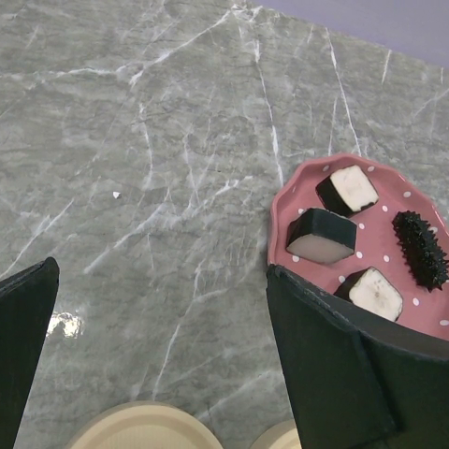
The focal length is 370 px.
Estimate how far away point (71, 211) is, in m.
0.274
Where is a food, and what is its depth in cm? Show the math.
Location: (321, 236)
Edge pixels: (289, 228), (354, 244)
Apparent size = √((354 − 289)² + (244 − 228)²) = 67 px
True size ≈ 4.9 cm
Depth = focal length × true size / apparent size = 370 × 4.9 / 67 = 27.1 cm
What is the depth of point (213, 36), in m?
0.378
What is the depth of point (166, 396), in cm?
24.8
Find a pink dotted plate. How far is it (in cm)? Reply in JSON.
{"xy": [437, 313], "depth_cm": 31.8}
